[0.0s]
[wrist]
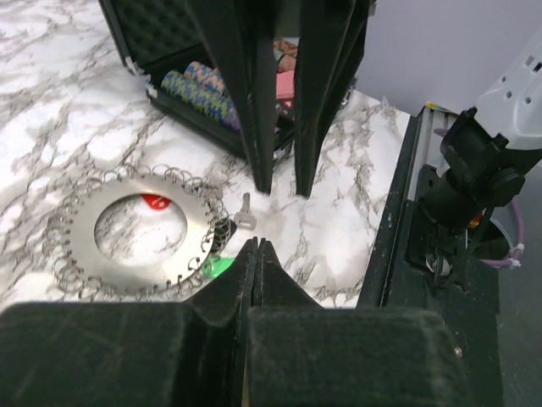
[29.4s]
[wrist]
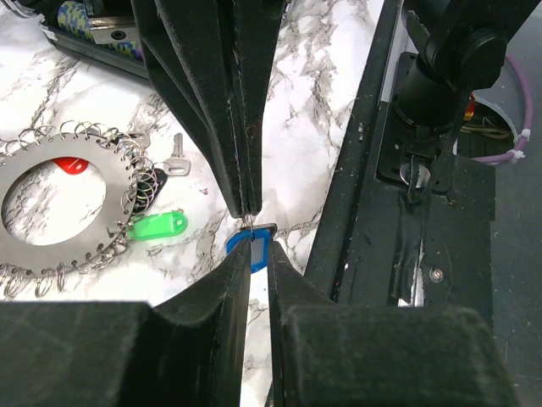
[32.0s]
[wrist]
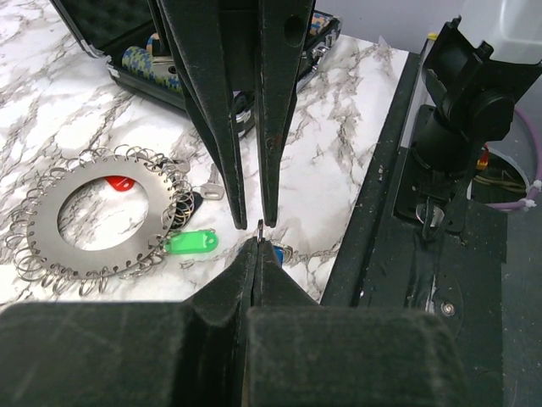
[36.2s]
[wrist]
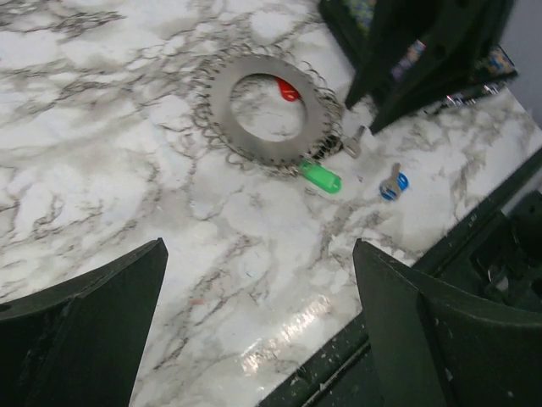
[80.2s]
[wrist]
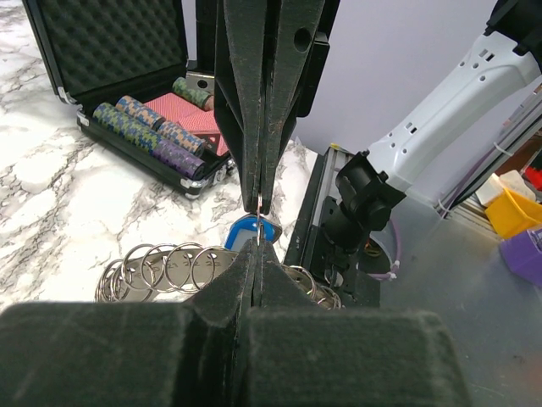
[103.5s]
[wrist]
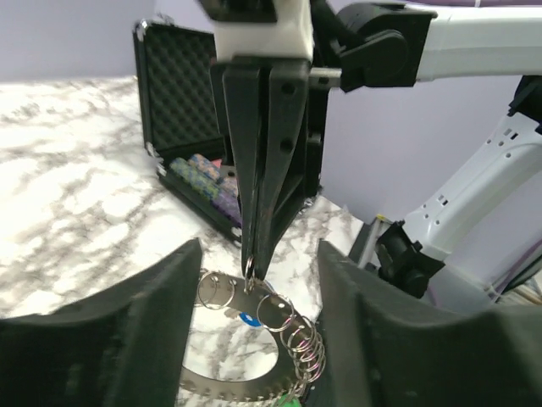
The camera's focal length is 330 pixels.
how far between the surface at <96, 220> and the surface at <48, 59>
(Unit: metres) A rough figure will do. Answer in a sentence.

The distance is about 0.45 m.

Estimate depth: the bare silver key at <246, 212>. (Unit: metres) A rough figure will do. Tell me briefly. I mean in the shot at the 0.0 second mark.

0.37 m.

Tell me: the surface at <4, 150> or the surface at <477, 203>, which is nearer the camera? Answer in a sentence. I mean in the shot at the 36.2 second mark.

The surface at <4, 150> is the nearer one.

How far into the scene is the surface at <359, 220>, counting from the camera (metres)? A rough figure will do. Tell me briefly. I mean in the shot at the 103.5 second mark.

Looks like 0.83 m.

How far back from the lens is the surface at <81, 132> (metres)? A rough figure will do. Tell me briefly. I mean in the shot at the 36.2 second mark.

0.28 m from the camera.

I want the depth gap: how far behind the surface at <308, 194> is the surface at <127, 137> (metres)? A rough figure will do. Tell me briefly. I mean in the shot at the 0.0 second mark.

0.26 m behind.

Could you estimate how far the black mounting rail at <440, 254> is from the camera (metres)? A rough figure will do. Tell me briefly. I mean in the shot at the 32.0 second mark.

Approximately 0.32 m.

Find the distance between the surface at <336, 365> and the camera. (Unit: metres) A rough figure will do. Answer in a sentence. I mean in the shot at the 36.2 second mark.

It's about 0.29 m away.

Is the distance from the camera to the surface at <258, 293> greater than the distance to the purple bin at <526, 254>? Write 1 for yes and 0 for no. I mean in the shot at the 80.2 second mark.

0

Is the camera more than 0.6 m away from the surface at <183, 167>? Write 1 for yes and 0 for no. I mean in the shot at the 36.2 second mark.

0

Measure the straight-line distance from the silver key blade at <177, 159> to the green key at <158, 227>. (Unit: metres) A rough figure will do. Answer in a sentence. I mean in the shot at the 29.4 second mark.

They're about 0.07 m apart.

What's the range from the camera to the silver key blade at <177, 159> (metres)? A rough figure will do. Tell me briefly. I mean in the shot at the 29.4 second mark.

Depth: 0.32 m.

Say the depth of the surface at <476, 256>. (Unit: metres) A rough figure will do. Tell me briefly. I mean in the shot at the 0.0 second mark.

Maybe 0.42 m.

